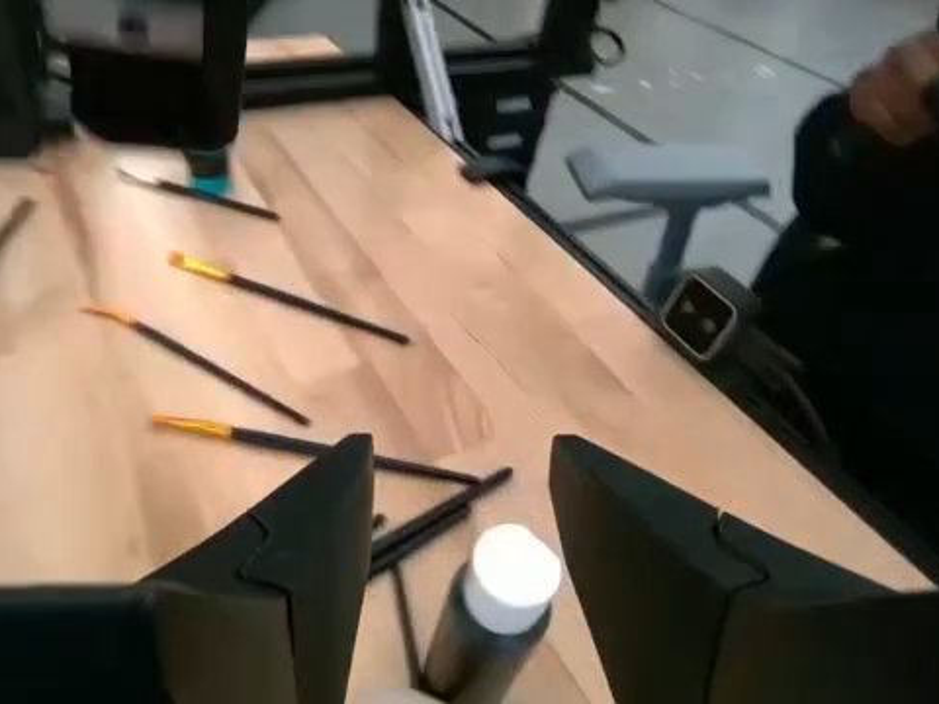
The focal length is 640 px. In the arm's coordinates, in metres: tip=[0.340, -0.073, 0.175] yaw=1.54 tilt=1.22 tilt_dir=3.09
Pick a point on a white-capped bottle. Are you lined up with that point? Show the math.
White-capped bottle: at (495, 601)
Going straight down, the gripper lands: below the picture
Error right in the picture ≈ 0.020 m
Error up in the picture ≈ 0.023 m
Picture right, in the arm's axes = (cos(yaw), sin(yaw)) = (cos(1.54), sin(1.54)) = (0.031, 1.000)
Picture up, in the arm's axes = (-sin(yaw), cos(yaw)) = (-1.000, 0.031)
Move = error right × picture right + error up × picture up = 0.020 × (0.031, 1.000) + 0.023 × (-1.000, 0.031) = (-0.022, 0.021) m
New position = tip + move = (0.340, -0.073) + (-0.022, 0.021) = (0.318, -0.052) m
Distance to move = √((-0.022)² + 0.021²) = 0.030 m
Lined up (within 0.02 m)? 0.030 ≥ 0.02, so no
